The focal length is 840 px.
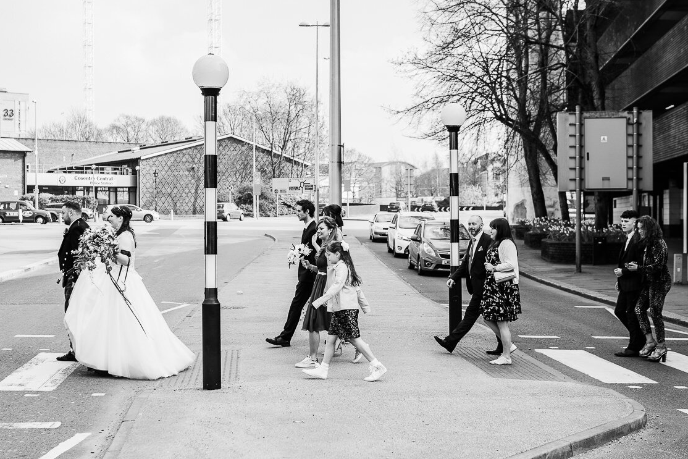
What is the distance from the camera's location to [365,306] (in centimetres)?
875

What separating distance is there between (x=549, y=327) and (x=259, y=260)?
14.7 meters

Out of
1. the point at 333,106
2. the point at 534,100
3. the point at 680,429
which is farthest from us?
the point at 534,100

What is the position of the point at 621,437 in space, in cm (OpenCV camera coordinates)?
(218, 163, 657)

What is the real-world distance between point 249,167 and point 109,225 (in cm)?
7074

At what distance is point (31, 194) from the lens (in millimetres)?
75946

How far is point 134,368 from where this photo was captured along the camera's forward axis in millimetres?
8373

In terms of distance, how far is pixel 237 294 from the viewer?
671 inches

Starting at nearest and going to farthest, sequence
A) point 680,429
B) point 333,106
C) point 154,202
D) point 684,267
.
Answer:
1. point 680,429
2. point 333,106
3. point 684,267
4. point 154,202

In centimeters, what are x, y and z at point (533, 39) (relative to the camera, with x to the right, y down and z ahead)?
(643, -642, 2857)

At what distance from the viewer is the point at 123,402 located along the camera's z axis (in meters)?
7.47

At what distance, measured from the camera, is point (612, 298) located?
56.2 ft

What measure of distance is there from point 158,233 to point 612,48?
2416 centimetres

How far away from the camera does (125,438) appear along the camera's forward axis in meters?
5.92

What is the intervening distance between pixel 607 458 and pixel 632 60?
3373 centimetres

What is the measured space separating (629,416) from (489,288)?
123 inches

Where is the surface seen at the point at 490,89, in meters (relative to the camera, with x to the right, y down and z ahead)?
(5.18, -4.95, 29.73)

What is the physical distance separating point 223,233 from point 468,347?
115 ft

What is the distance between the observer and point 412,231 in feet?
97.0

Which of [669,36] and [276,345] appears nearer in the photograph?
[276,345]

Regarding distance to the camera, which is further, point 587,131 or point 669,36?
point 669,36

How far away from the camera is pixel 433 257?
73.9ft

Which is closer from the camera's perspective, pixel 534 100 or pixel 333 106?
pixel 333 106
